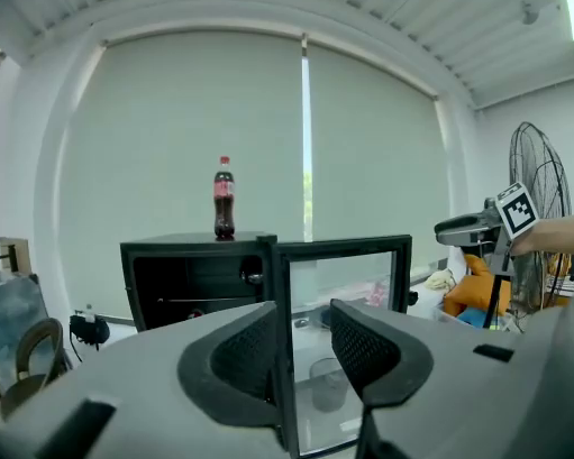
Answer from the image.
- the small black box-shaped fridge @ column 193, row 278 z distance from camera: 64.2 centimetres
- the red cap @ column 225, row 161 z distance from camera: 49.0 centimetres
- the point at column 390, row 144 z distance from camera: 116.4 centimetres
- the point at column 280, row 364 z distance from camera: 36.9 centimetres
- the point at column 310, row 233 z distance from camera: 105.0 centimetres
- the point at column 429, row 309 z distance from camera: 114.0 centimetres
